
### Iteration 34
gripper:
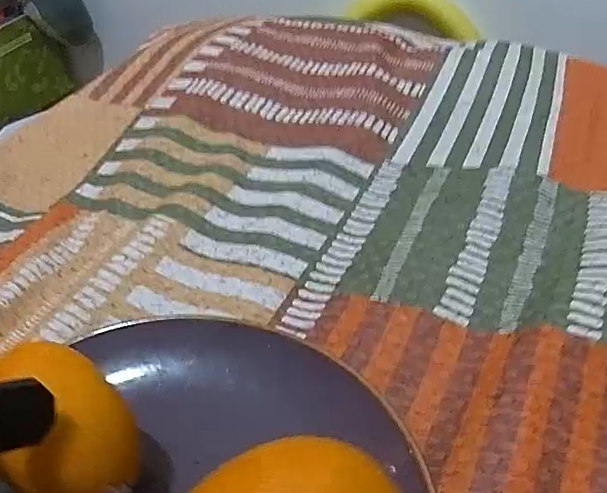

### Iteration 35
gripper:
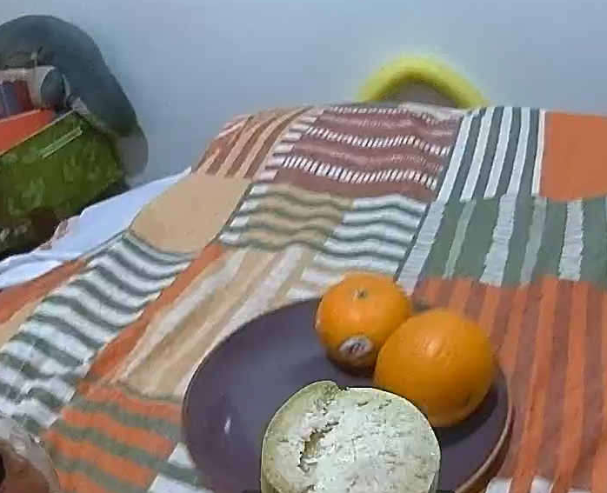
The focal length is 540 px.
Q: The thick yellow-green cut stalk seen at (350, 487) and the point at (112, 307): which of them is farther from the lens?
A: point at (112, 307)
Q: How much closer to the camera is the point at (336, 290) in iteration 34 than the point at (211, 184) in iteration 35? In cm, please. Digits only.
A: 33.7
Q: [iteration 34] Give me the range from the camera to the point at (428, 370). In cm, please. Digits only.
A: 21.7
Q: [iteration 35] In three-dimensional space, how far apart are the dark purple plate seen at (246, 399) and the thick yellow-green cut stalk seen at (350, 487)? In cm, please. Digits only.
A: 25.4
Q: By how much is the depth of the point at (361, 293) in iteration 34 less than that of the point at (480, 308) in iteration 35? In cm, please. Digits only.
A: 11.7
